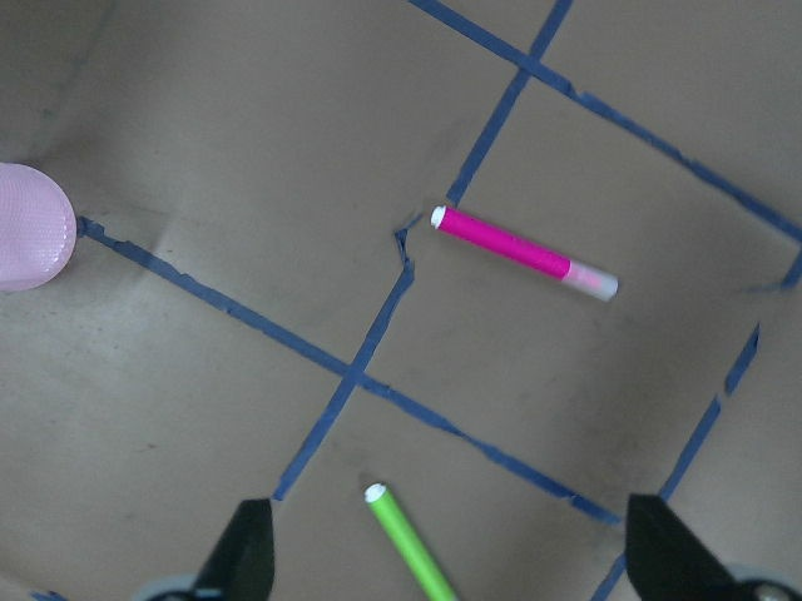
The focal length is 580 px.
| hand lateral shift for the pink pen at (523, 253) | Right 6 cm. |
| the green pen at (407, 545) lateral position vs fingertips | Left 1 cm. |
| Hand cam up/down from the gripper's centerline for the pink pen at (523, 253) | Up. |
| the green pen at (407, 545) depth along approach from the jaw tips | 22 cm. |
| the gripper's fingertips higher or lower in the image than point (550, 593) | Higher. |
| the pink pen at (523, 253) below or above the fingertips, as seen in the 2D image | Above. |
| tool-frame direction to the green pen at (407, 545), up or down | Down. |
